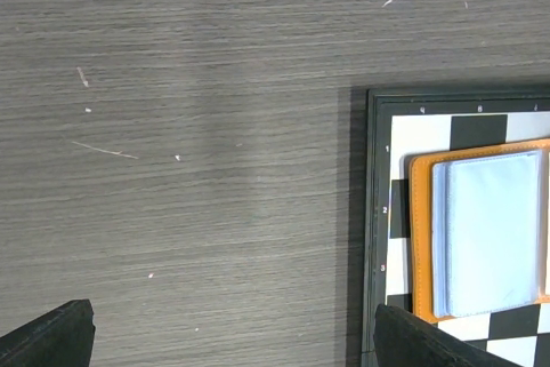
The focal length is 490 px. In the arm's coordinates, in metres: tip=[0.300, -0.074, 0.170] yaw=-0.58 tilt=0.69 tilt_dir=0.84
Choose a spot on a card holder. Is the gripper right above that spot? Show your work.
Card holder: at (543, 143)
Where the gripper would land: (201, 231)
Offset right in the image: about 0.203 m
Offset up in the image: about 0.054 m
Image right, in the arm's axes = (cos(yaw), sin(yaw)) = (cos(-0.58), sin(-0.58)) = (0.836, -0.548)
Image up, in the arm's axes = (-sin(yaw), cos(yaw)) = (0.548, 0.836)
Move = offset right * image right + offset up * image up = 0.203 * (0.836, -0.548) + 0.054 * (0.548, 0.836) = (0.199, -0.066) m
Goal = tip + move = (0.300, -0.074) + (0.199, -0.066) = (0.499, -0.140) m
Length of the move = sqrt(0.199^2 + (-0.066)^2) = 0.210 m
Lined up (within 0.02 m)? 0.210 >= 0.02, so no
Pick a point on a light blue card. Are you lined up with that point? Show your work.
Light blue card: at (493, 232)
Where the gripper would land: (201, 231)
Offset right in the image: about 0.171 m
Offset up in the image: about 0.002 m
Image right, in the arm's axes = (cos(yaw), sin(yaw)) = (cos(-0.58), sin(-0.58)) = (0.836, -0.548)
Image up, in the arm's axes = (-sin(yaw), cos(yaw)) = (0.548, 0.836)
Move = offset right * image right + offset up * image up = 0.171 * (0.836, -0.548) + 0.002 * (0.548, 0.836) = (0.144, -0.092) m
Goal = tip + move = (0.300, -0.074) + (0.144, -0.092) = (0.444, -0.166) m
Length of the move = sqrt(0.144^2 + (-0.092)^2) = 0.171 m
Lined up (within 0.02 m)? 0.171 >= 0.02, so no
